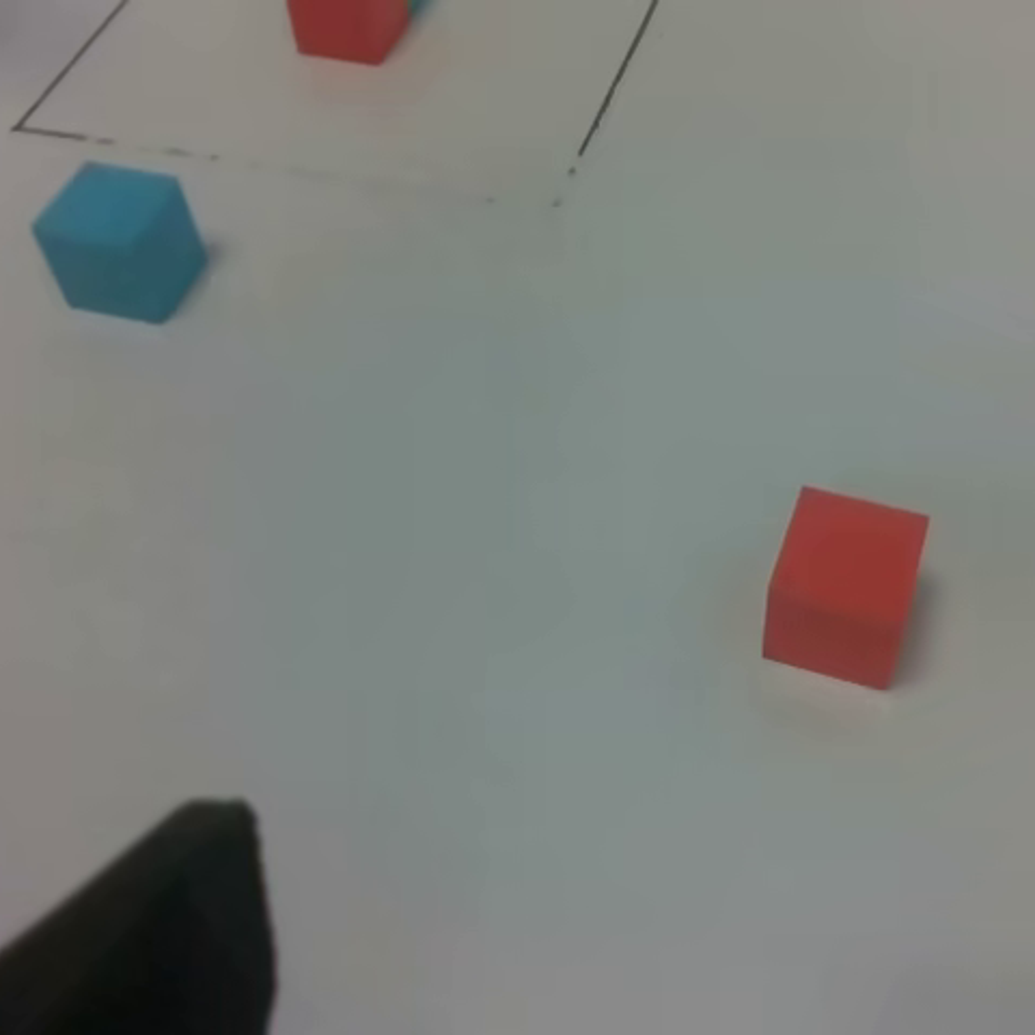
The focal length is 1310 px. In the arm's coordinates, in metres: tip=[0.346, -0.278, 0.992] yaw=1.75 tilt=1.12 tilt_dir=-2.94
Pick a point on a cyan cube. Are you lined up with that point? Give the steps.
Cyan cube: at (123, 240)
Where the gripper would land if it went straight down: below the picture
Gap right in the picture ~ -0.177 m
Gap up in the picture ~ 0.328 m
Picture right, in the arm's axes = (cos(yaw), sin(yaw)) = (cos(1.75), sin(1.75)) = (-0.178, 0.984)
Picture up, in the arm's axes = (-sin(yaw), cos(yaw)) = (-0.984, -0.178)
Move = gap right * picture right + gap up * picture up = -0.177 * (-0.178, 0.984) + 0.328 * (-0.984, -0.178) = (-0.291, -0.233) m
Goal = tip + move = (0.346, -0.278) + (-0.291, -0.233) = (0.055, -0.511) m
Distance to move = sqrt((-0.291)**2 + (-0.233)**2) = 0.373 m
Lined up (within 0.02 m)? 0.373 >= 0.02, so no
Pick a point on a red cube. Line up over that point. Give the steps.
Red cube: at (848, 585)
Where the gripper would land if it went straight down: below the picture
Gap right in the picture ~ 0.058 m
Gap up in the picture ~ 0.174 m
Picture right, in the arm's axes = (cos(yaw), sin(yaw)) = (cos(1.75), sin(1.75)) = (-0.178, 0.984)
Picture up, in the arm's axes = (-sin(yaw), cos(yaw)) = (-0.984, -0.178)
Move = gap right * picture right + gap up * picture up = 0.058 * (-0.178, 0.984) + 0.174 * (-0.984, -0.178) = (-0.182, 0.026) m
Goal = tip + move = (0.346, -0.278) + (-0.182, 0.026) = (0.164, -0.252) m
Distance to move = sqrt((-0.182)**2 + 0.026**2) = 0.184 m
Lined up to begin with (within 0.02 m)? 0.184 >= 0.02, so no
